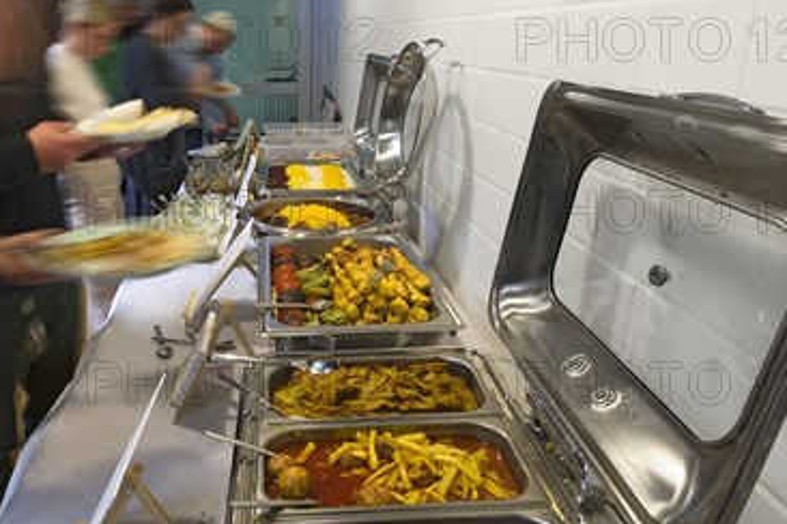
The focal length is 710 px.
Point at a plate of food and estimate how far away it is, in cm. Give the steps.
Pixel: (121, 250)
Edges: (29, 256), (218, 243)
Size in the image = √((218 - 29)² + (256 - 243)²) = 189 px
Physical size ≈ 26.6 cm
Distance = focal length × physical size / size in the image = 710 × 26.6 / 189 = 99.9 cm
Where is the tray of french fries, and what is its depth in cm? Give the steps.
Pixel: (381, 432)
Edges: (239, 424), (514, 441)
Size in the image = √((514 - 239)² + (441 - 424)²) = 276 px
Physical size ≈ 33.8 cm
Distance = focal length × physical size / size in the image = 710 × 33.8 / 276 = 86.9 cm
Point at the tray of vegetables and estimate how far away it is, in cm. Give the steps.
Pixel: (349, 293)
Edges: (259, 284), (450, 306)
Size in the image = √((450 - 259)² + (306 - 284)²) = 192 px
Physical size ≈ 32.1 cm
Distance = focal length × physical size / size in the image = 710 × 32.1 / 192 = 118.7 cm
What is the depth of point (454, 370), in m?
0.996
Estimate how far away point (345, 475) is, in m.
0.817
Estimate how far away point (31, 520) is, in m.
0.817
